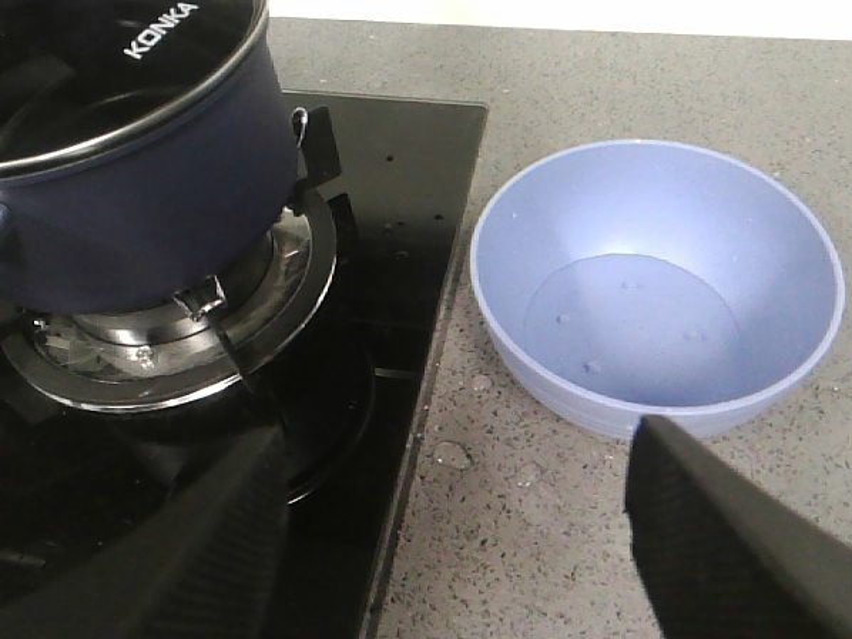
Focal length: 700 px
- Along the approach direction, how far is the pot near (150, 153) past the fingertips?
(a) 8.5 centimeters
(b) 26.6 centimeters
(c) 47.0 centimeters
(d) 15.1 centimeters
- d
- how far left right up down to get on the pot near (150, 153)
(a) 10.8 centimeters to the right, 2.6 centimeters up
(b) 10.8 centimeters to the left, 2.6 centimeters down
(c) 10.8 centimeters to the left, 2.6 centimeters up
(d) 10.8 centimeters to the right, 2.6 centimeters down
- c
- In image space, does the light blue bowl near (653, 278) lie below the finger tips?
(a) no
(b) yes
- a
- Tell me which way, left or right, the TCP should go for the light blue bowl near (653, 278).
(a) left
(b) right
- b
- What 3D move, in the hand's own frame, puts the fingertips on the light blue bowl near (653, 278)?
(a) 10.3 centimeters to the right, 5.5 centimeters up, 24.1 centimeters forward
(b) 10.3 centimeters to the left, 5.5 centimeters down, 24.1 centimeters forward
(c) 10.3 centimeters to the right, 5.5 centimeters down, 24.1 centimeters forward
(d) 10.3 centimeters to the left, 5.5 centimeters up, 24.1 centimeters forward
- c
